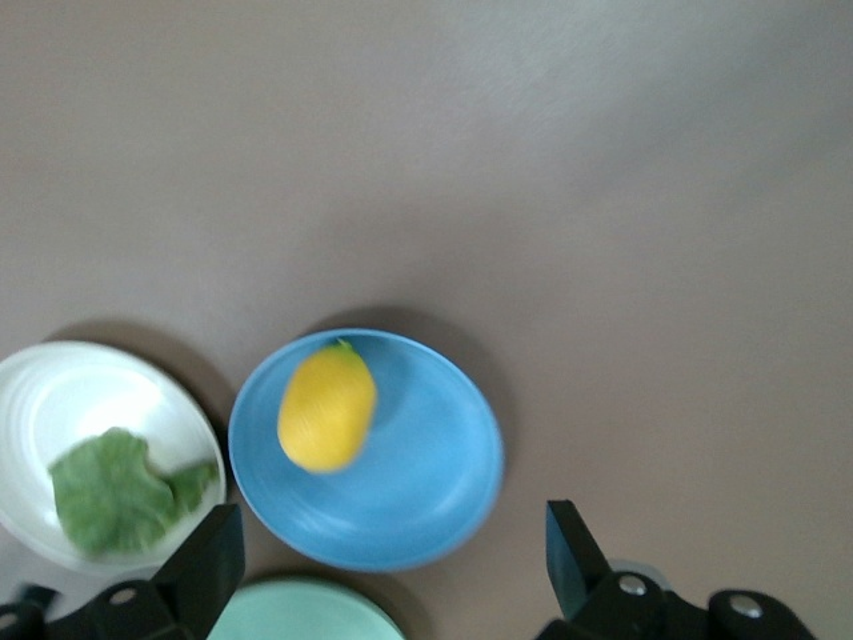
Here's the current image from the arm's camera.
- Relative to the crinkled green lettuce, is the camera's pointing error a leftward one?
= no
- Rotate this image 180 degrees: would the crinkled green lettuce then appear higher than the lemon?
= yes
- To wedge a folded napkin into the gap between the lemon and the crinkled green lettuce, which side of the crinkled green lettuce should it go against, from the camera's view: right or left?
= right
